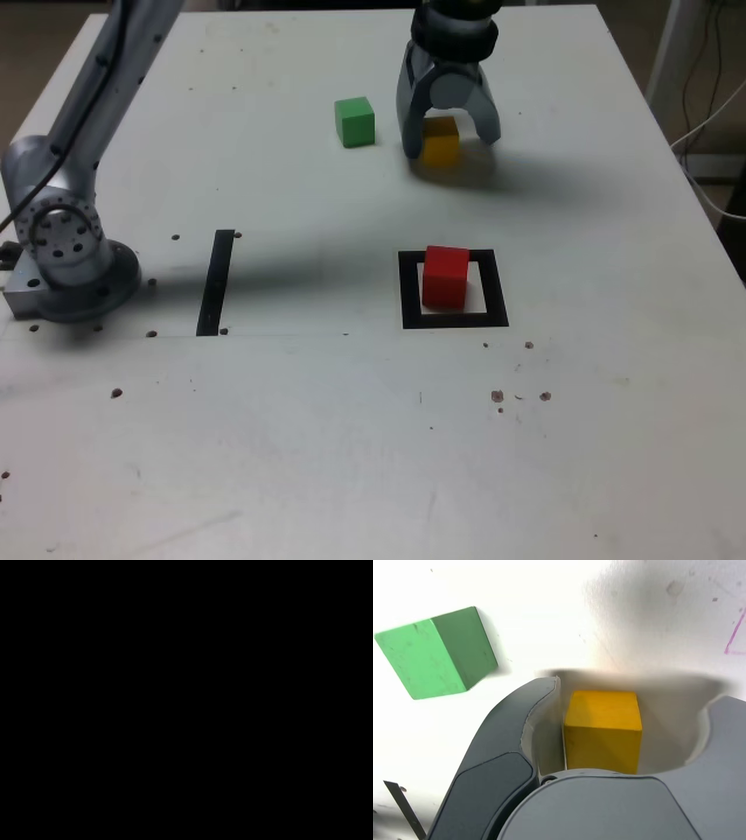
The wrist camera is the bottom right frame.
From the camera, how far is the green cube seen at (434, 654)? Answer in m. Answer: around 0.113 meters
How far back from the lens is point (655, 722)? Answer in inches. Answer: around 6.0 inches
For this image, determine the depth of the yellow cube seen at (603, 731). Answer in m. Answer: around 0.116 meters
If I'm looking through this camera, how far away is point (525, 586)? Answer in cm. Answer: around 12.6 centimeters
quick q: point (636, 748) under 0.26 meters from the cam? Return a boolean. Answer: true
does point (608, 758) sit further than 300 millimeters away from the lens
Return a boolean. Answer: false
